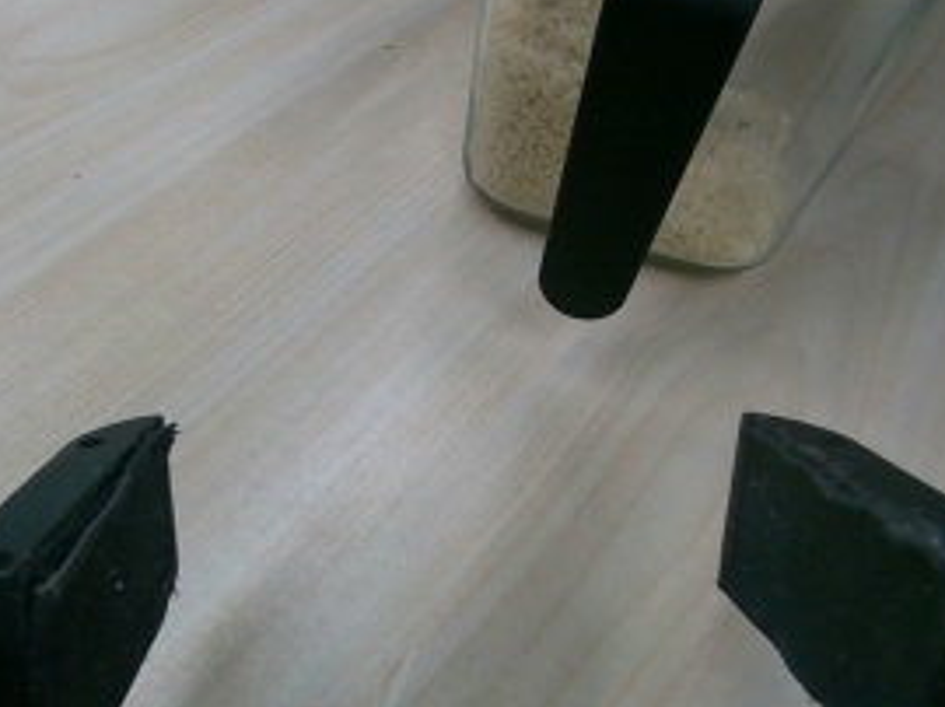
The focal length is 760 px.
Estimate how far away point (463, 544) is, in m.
0.13
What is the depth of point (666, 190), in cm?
11.1
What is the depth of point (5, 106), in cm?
18.9
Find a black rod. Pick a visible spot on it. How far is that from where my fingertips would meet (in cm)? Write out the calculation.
Where the fingertips would meet: pixel (457, 453), depth ≈ 11.4 cm
Black rod: pixel (631, 141), depth ≈ 10.6 cm
Ahead = object depth − fingertip depth = 10.6 − 11.4 = -0.8 cm
Right of the fingertips ≈ 2.4 cm
Down from the fingertips ≈ -4.4 cm
Straight-line distance = √(ahead² + right² + down²) = √((-0.8)² + 2.4² + (-4.4)²) = 5.1 cm
